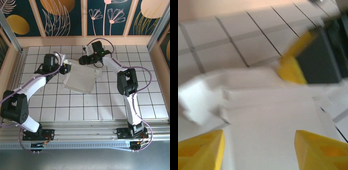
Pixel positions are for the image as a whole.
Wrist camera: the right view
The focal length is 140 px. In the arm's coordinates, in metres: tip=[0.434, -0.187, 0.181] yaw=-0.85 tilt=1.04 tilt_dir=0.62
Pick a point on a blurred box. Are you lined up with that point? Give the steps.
Blurred box: at (268, 117)
Where the gripper would land if it went straight down: (239, 159)
Gap right in the picture: about 0.052 m
Gap up in the picture: about 0.078 m
Picture right, in the arm's axes = (cos(yaw), sin(yaw)) = (cos(-0.85), sin(-0.85)) = (0.660, -0.751)
Picture up, in the arm's axes = (-sin(yaw), cos(yaw)) = (0.751, 0.660)
Move = gap right * picture right + gap up * picture up = 0.052 * (0.660, -0.751) + 0.078 * (0.751, 0.660) = (0.093, 0.012) m
Goal = tip + move = (0.434, -0.187) + (0.093, 0.012) = (0.527, -0.175) m
Distance to move = sqrt(0.093^2 + 0.012^2) = 0.094 m
Lined up (within 0.02 m)? 0.094 >= 0.02, so no
